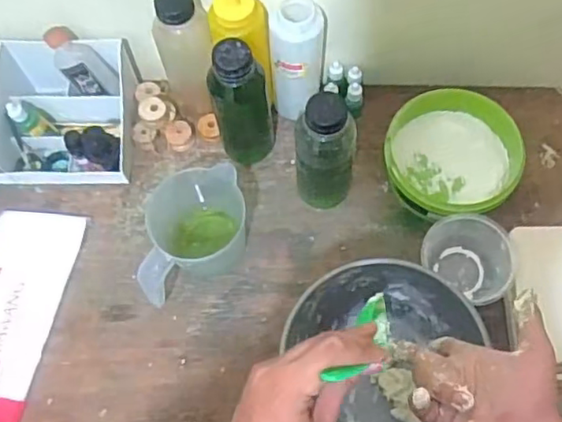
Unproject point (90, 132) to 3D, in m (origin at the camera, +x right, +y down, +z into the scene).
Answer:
(-0.220, -0.090, 0.725)

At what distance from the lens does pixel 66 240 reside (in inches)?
29.21

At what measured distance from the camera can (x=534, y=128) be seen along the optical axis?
77.9 cm

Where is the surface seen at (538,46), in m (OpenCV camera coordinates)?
(0.332, -0.211, 0.777)

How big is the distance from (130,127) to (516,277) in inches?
19.44

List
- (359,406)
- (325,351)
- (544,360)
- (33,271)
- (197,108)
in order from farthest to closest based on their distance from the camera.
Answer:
(197,108)
(33,271)
(359,406)
(544,360)
(325,351)

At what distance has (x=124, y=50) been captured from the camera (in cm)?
75.4

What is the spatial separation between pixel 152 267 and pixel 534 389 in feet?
1.26

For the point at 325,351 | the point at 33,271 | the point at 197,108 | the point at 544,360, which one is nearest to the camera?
the point at 325,351

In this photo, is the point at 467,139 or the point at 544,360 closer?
the point at 544,360

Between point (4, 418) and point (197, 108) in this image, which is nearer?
point (4, 418)

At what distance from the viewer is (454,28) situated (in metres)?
0.79

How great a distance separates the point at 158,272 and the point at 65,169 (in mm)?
220

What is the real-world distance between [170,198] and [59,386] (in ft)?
0.78

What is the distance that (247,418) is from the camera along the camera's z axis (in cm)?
42.4

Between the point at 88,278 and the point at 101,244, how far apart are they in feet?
0.14

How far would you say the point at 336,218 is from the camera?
743 millimetres

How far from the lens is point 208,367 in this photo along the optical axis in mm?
688

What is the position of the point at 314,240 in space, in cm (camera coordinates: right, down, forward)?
(4.1, 3.5, 73.6)

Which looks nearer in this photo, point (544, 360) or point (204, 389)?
point (544, 360)

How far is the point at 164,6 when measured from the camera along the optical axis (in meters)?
0.65

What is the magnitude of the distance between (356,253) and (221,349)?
0.19m

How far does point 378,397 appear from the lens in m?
0.66
